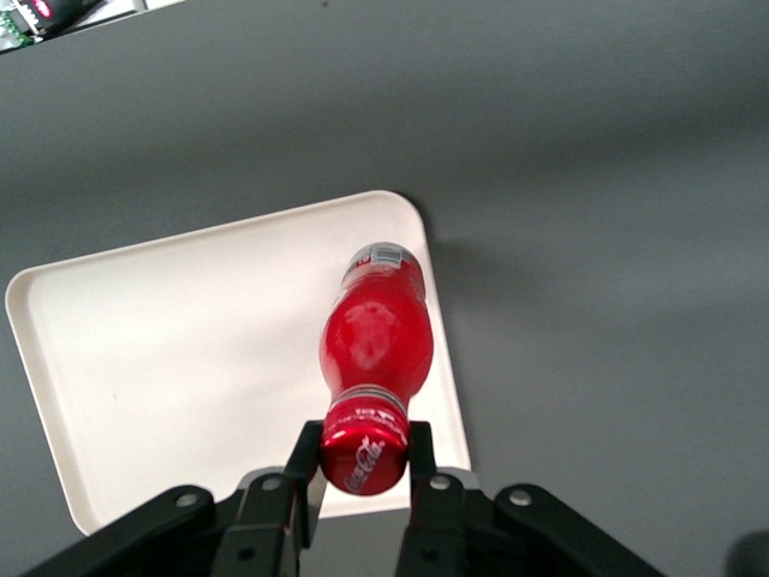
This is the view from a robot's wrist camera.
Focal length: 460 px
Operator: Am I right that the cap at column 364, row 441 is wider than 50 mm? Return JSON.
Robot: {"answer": false}
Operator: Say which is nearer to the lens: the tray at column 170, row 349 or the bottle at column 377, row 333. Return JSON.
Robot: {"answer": "bottle"}
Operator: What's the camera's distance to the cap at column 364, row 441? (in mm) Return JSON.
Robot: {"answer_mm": 134}
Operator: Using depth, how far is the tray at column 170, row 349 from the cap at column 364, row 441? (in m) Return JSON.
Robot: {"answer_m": 0.331}
